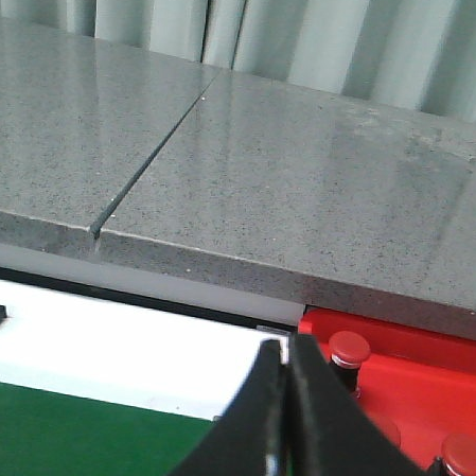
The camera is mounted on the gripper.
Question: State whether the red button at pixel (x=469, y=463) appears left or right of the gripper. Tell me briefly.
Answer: Confirmed: right.

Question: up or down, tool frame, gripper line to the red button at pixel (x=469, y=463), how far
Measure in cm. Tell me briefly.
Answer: 22.4 cm down in the wrist view.

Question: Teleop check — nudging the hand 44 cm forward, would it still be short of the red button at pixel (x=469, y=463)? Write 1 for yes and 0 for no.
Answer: 0

